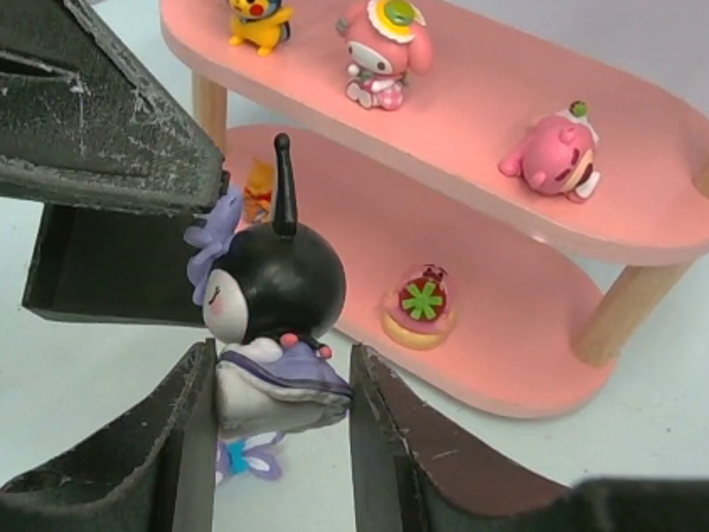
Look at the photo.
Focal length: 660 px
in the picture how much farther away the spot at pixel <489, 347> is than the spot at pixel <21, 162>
38.4 cm

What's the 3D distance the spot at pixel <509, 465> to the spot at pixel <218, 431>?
6.9 cm

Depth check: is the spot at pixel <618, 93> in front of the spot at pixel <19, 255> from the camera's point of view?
yes

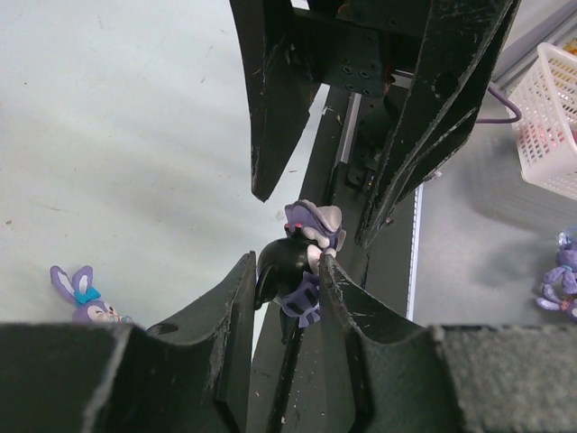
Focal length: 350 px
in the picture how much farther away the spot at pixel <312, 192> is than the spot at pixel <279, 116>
26.7 cm

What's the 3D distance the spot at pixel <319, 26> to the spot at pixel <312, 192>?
28.8 cm

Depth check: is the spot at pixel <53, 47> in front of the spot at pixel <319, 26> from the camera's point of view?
no

